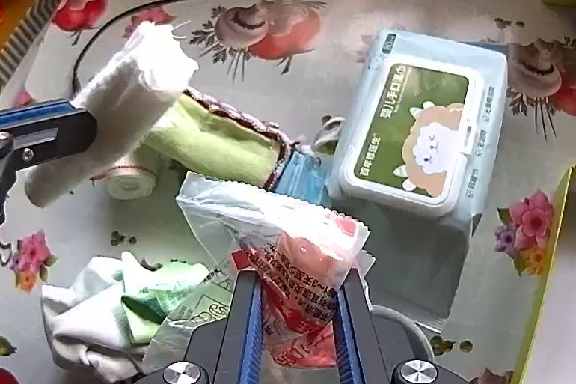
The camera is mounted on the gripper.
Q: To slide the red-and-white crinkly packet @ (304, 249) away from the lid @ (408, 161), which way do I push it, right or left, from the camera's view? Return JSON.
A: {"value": "left"}
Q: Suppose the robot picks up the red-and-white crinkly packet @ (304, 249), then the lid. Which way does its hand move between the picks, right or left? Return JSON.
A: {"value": "right"}
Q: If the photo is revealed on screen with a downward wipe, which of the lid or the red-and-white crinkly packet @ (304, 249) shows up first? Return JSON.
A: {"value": "the lid"}
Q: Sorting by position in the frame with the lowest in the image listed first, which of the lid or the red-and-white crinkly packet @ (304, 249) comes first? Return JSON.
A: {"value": "the red-and-white crinkly packet"}
